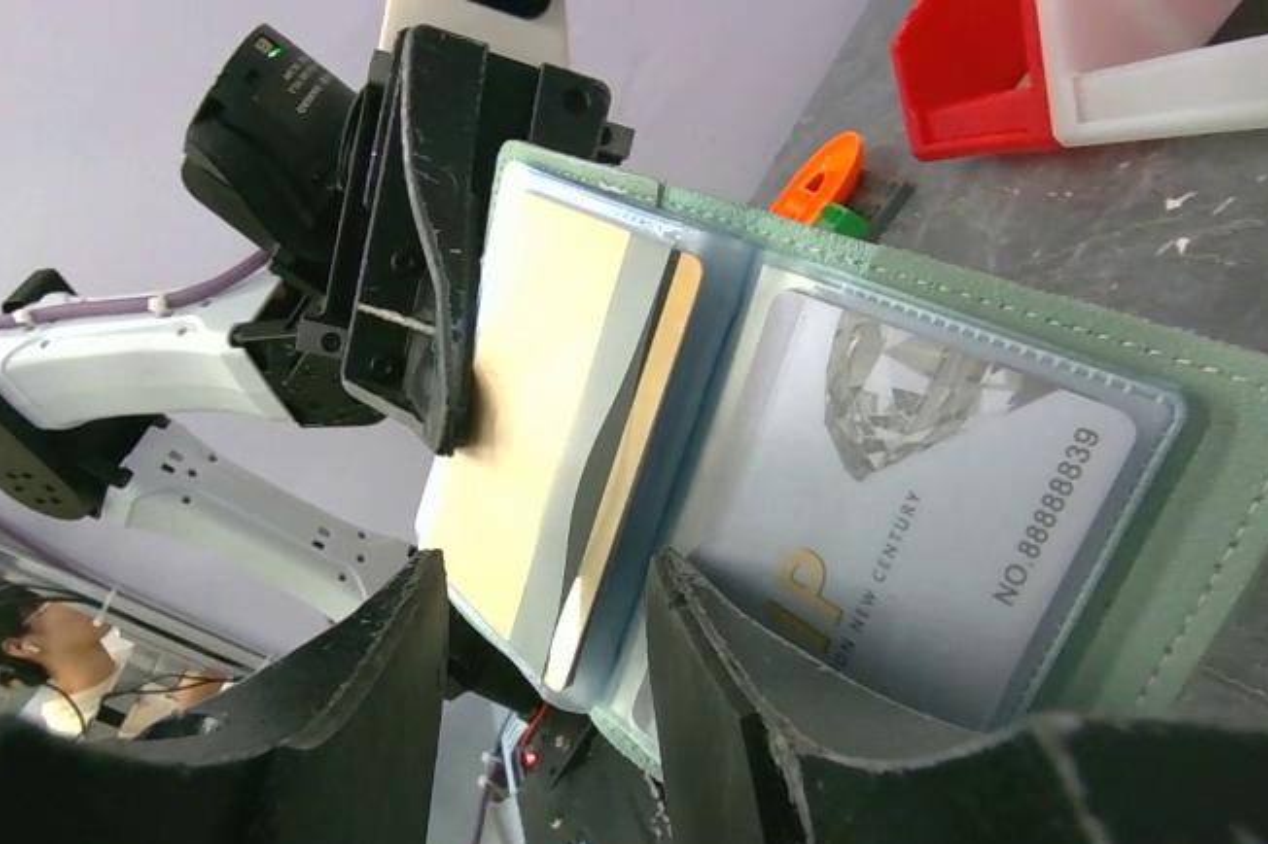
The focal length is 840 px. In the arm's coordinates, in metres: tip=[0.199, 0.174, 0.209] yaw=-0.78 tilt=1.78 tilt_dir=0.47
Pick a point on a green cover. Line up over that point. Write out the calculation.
Green cover: pixel (1267, 409)
Where the gripper would land: (591, 587)
Gap right in the image ≈ 0.084 m
Gap up in the image ≈ -0.039 m (measured in the arm's xy plane; from this camera angle, the point appears above the landing spot)
Image right, in the arm's axes = (cos(yaw), sin(yaw)) = (cos(-0.78), sin(-0.78)) = (0.711, -0.703)
Image up, in the arm's axes = (-sin(yaw), cos(yaw)) = (0.703, 0.711)
Move = gap right × image right + gap up × image up = 0.084 × (0.711, -0.703) + (-0.039) × (0.703, 0.711) = (0.032, -0.087) m
New position = tip + move = (0.199, 0.174) + (0.032, -0.087) = (0.231, 0.087) m
Distance to move = √(0.032² + (-0.087)²) = 0.093 m
Lined up before the move (within 0.02 m)? 0.093 ≥ 0.02, so no
